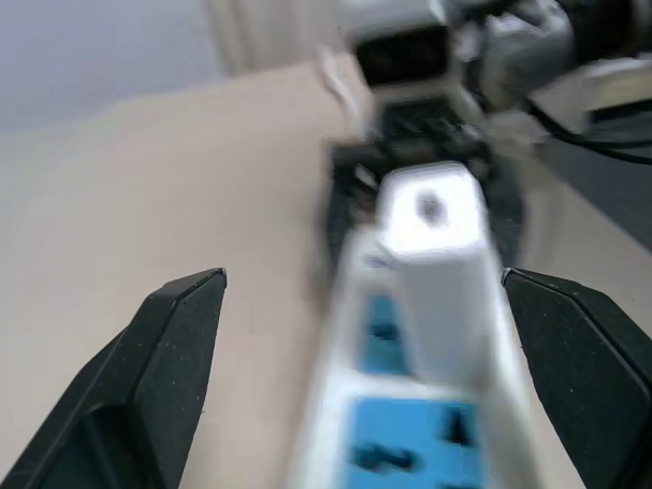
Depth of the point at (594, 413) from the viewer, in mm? Around 71 millimeters.
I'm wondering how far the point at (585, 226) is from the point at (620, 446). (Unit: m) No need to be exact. Around 0.16 meters.
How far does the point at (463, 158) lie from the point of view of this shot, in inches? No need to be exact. Around 8 inches.
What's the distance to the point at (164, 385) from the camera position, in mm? Around 68 millimeters.
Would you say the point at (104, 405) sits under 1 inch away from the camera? No.
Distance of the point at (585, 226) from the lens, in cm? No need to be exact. Around 20 centimeters.
